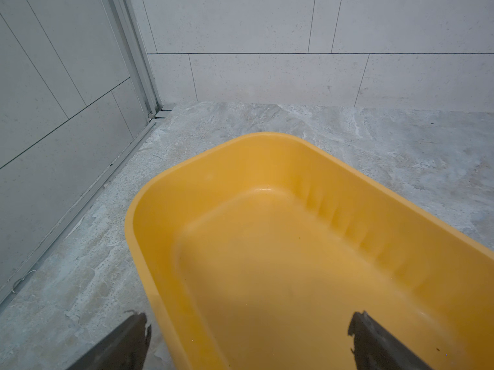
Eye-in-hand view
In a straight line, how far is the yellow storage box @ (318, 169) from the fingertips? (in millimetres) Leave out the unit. 140
